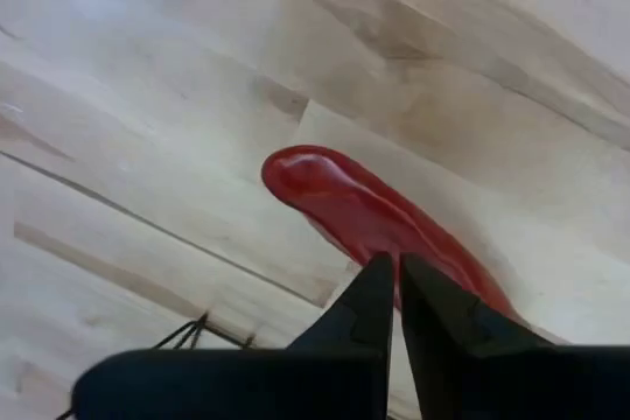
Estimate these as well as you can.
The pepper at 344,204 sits 4 cm from the gripper's fingertips.
